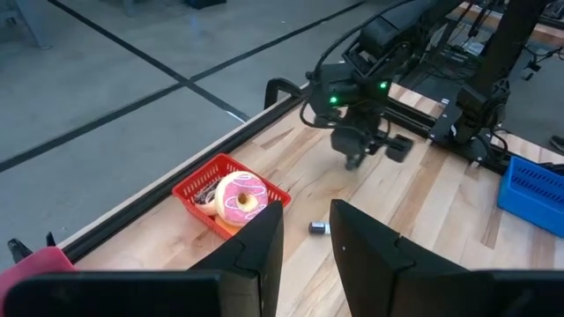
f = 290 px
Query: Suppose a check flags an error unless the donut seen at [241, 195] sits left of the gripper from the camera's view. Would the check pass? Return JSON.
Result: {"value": "yes"}
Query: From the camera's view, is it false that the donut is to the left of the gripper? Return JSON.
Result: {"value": "no"}
